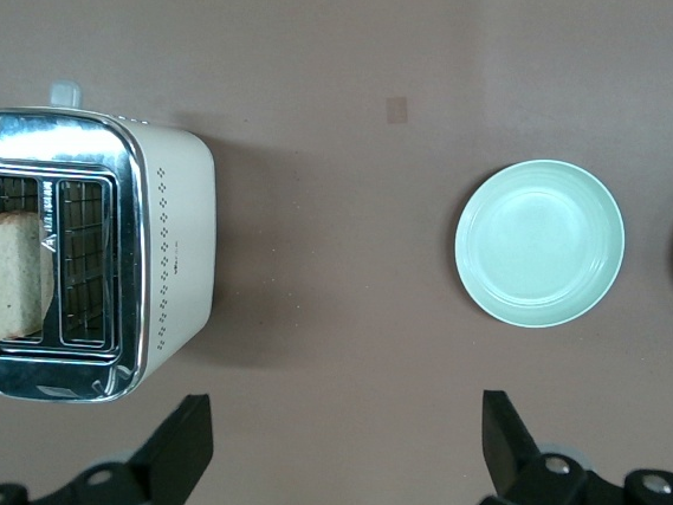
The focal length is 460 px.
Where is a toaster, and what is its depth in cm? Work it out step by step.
Location: (118, 188)
Endpoints: (106, 115), (106, 400)
Apparent size = 400 - 115 = 285 px
Physical size ~ 24.0 cm
Distance = focal length * physical size / apparent size = 460 * 24.0 / 285 = 38.7 cm
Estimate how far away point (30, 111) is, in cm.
35.8
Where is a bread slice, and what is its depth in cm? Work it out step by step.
Location: (24, 260)
Endpoints: (25, 212), (25, 335)
Apparent size = 335 - 212 = 123 px
Physical size ~ 10.2 cm
Distance = focal length * physical size / apparent size = 460 * 10.2 / 123 = 38.1 cm
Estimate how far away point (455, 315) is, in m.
0.567
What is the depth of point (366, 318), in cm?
56.8
